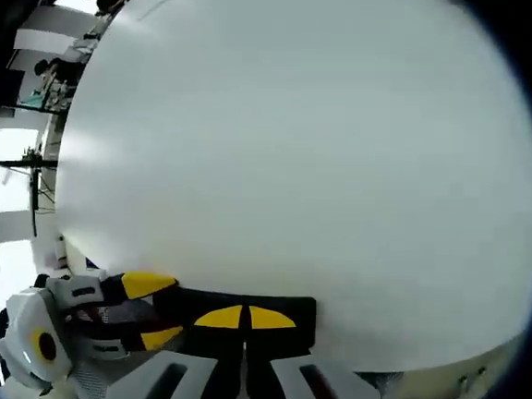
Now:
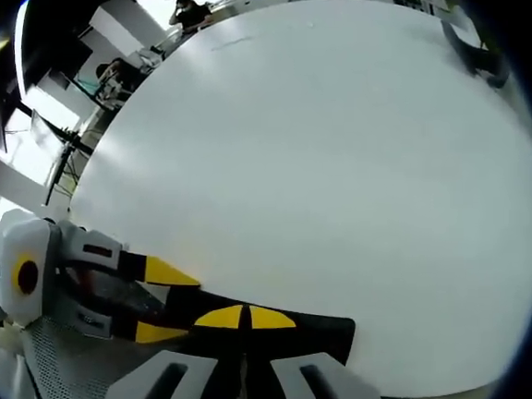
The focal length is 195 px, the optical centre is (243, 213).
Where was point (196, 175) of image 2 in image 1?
[151, 156]
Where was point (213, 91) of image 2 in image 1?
[147, 60]
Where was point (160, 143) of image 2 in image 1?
[112, 132]
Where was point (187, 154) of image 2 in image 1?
[138, 136]
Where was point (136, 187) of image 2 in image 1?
[105, 184]
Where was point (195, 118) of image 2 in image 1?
[136, 95]
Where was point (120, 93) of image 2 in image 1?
[67, 92]
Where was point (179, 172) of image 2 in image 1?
[136, 157]
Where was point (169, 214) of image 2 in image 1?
[140, 203]
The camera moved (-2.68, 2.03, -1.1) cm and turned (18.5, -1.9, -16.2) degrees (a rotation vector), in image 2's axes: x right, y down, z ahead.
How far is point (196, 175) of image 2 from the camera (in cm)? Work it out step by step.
In image 1: (151, 156)
Lens distortion: too large to triangulate
Estimated depth ≈ 21.7 cm
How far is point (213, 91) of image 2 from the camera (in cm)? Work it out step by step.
In image 1: (147, 60)
Lens distortion: too large to triangulate
Estimated depth ≈ 28.2 cm
